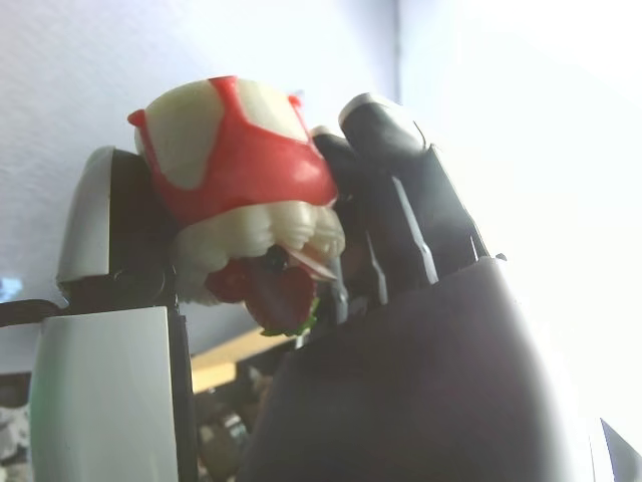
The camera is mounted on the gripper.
distance camera the surface at 54,143
Answer in centimeters.
Answer: 22.0
I wonder if the surface at 47,27 is further away from the camera than the surface at 4,291. (yes/no)
Answer: No.
How far does the surface at 47,27 sit from the surface at 2,272? Answer in centimeters.
Answer: 22.1
